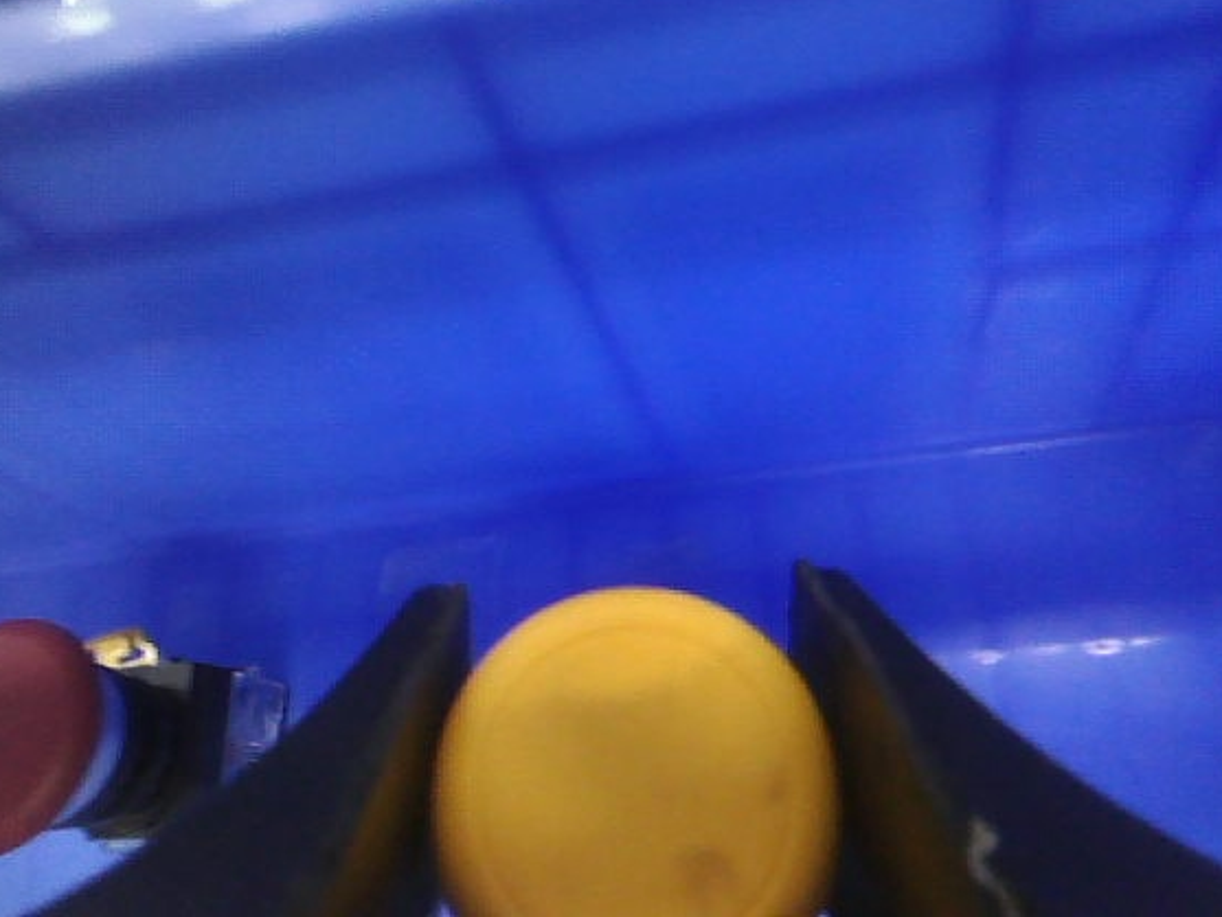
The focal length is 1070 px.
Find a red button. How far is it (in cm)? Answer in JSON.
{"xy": [9, 709], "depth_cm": 18.1}
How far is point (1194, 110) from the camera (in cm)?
13.9
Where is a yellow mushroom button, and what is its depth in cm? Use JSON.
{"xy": [639, 768], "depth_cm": 9.5}
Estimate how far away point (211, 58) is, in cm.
12.3
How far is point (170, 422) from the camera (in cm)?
20.0
